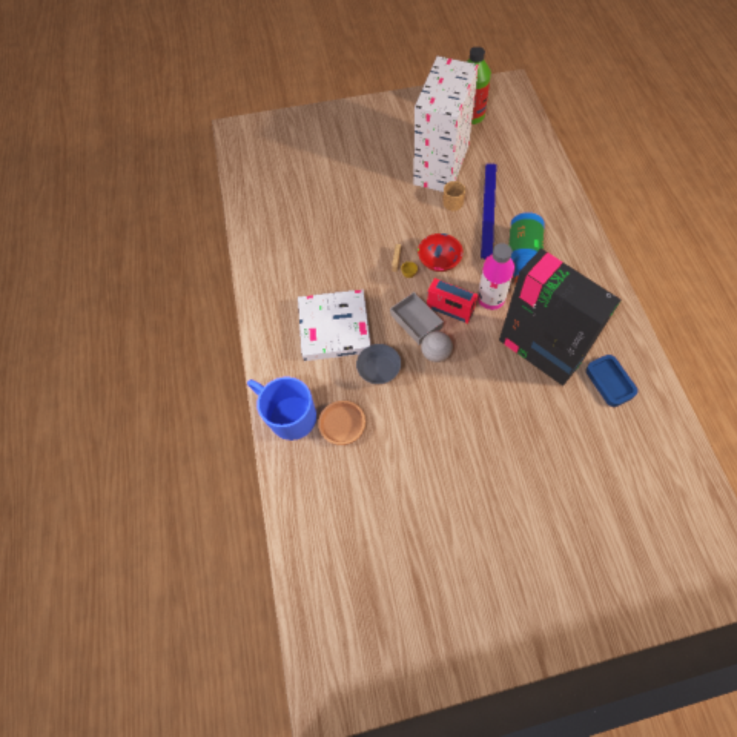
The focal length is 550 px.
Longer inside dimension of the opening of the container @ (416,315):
7.7 centimeters
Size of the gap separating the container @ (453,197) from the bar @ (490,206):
4.1 centimeters
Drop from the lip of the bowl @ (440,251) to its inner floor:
3.1 centimeters
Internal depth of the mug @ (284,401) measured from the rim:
6.8 centimeters
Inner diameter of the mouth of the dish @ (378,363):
7.3 centimeters
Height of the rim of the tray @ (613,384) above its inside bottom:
0.8 centimeters
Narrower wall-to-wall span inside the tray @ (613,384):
4.1 centimeters
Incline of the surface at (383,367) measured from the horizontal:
1°
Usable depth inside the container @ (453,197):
3.7 centimeters
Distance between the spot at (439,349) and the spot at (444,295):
10.1 centimeters
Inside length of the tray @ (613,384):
7.1 centimeters
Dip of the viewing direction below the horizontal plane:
64°
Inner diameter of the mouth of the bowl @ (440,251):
7.5 centimeters
